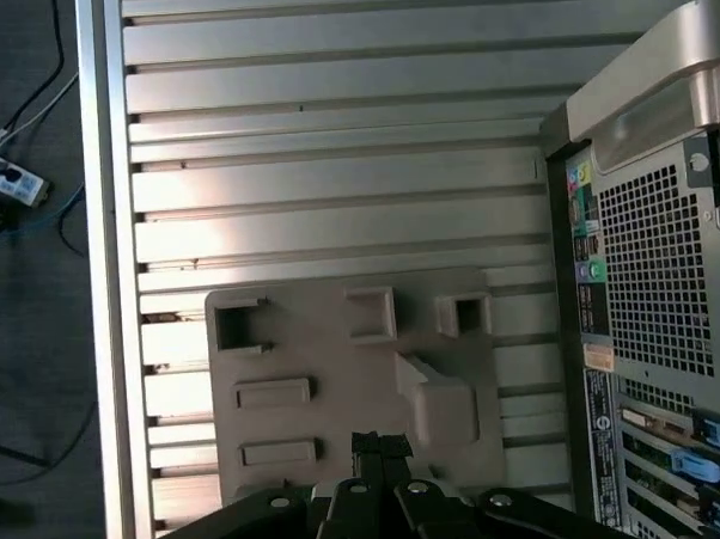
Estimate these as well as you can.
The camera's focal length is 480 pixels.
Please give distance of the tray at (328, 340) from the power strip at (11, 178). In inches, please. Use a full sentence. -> A string stretched from the tray at (328, 340) to the power strip at (11, 178) would measure 47 in.
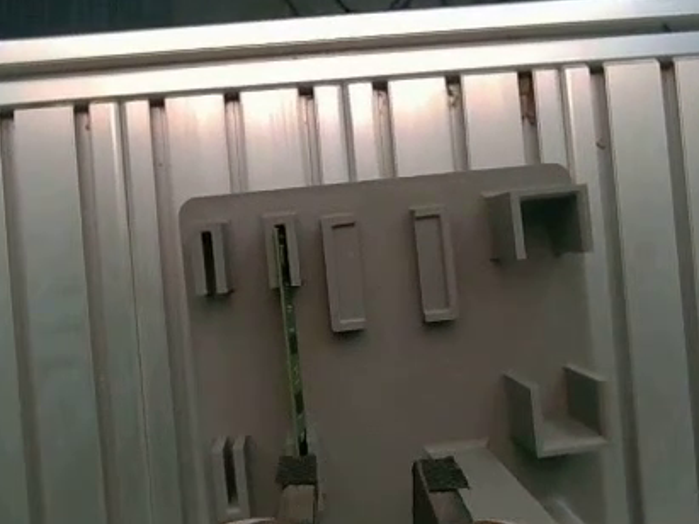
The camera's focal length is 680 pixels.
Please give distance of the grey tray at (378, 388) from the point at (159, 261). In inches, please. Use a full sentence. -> A string stretched from the grey tray at (378, 388) to the point at (159, 261) would measure 5 in.
